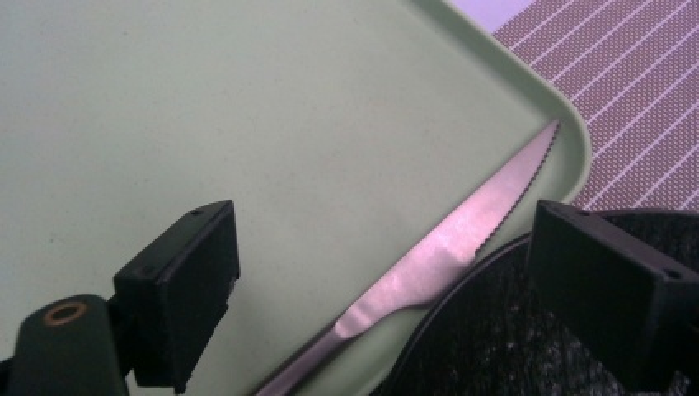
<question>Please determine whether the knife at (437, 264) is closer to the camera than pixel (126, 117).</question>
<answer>Yep</answer>
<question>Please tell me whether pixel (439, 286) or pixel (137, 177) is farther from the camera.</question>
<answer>Pixel (137, 177)</answer>
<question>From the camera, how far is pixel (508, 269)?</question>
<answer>125 millimeters</answer>
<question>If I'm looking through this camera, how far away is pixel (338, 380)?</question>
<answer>133 millimeters</answer>
